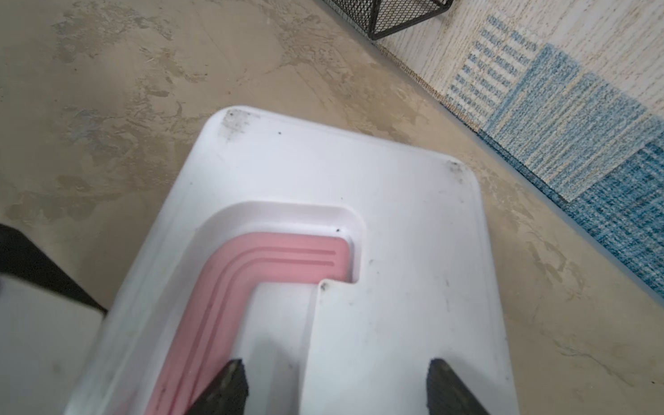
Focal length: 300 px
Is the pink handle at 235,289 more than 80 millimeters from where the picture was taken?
yes
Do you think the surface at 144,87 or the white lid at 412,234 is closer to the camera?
the white lid at 412,234
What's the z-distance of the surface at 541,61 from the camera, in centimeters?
32.3 centimeters
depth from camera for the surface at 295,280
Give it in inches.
4.8 inches
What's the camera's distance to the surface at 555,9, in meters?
0.298 meters
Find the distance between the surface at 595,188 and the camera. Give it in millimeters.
330 millimeters
